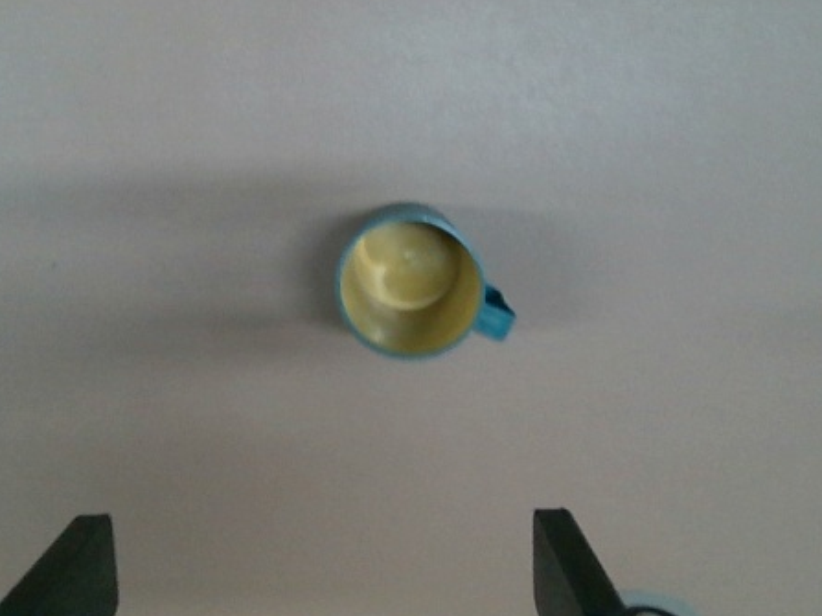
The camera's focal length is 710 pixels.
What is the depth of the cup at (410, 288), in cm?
47.0
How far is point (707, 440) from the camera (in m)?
0.511
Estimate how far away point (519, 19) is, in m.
0.457
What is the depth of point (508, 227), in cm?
48.6
